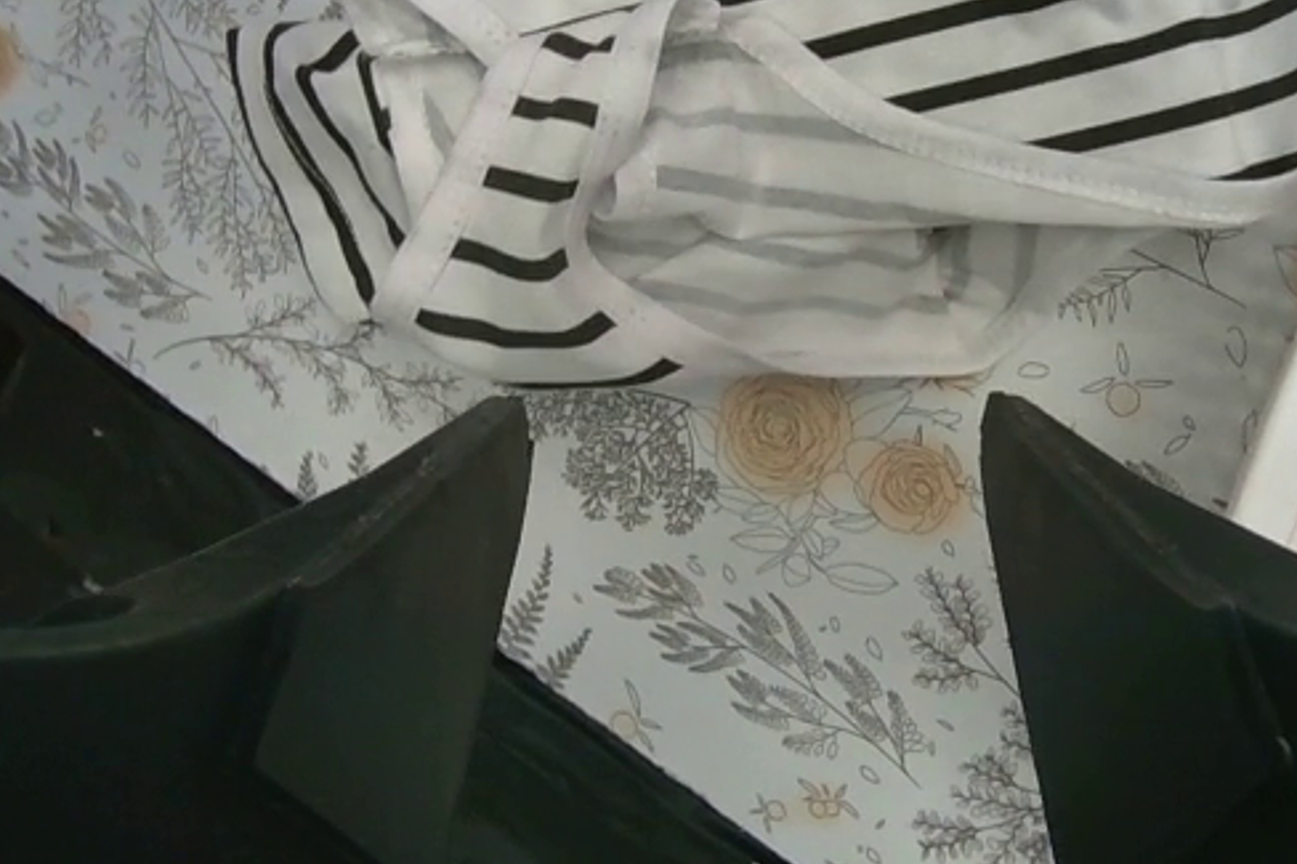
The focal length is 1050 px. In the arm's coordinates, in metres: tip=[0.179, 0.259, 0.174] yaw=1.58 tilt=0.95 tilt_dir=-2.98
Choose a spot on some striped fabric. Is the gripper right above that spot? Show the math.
Striped fabric: pixel (801, 38)
Spot straight below the gripper: (878, 387)
Gap right in the image ≈ -0.012 m
Gap up in the image ≈ 0.087 m
Image right, in the arm's axes = (cos(yaw), sin(yaw)) = (cos(1.58), sin(1.58)) = (-0.009, 1.000)
Image up, in the arm's axes = (-sin(yaw), cos(yaw)) = (-1.000, -0.009)
Move = gap right * image right + gap up * image up = -0.012 * (-0.009, 1.000) + 0.087 * (-1.000, -0.009) = (-0.087, -0.013) m
Goal = tip + move = (0.179, 0.259) + (-0.087, -0.013) = (0.092, 0.246) m
Length of the move = sqrt((-0.087)^2 + (-0.013)^2) = 0.088 m
Lined up (within 0.02 m)? 0.088 >= 0.02, so no
